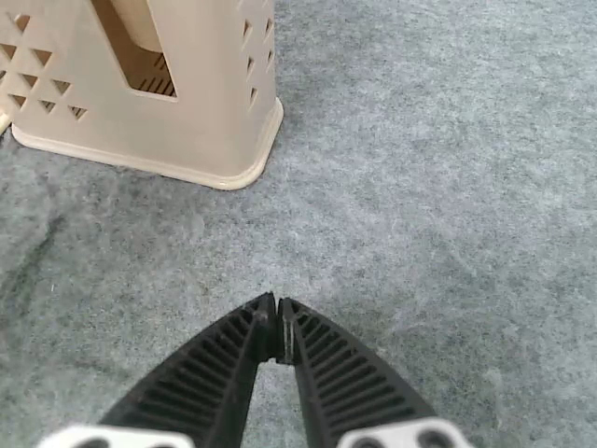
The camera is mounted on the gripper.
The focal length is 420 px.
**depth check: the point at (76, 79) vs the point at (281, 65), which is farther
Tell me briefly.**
Looks like the point at (281, 65).

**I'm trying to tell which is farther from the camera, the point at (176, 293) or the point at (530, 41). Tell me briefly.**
I'd go with the point at (530, 41).

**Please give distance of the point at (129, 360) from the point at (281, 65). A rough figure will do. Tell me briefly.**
About 183mm, straight-line.

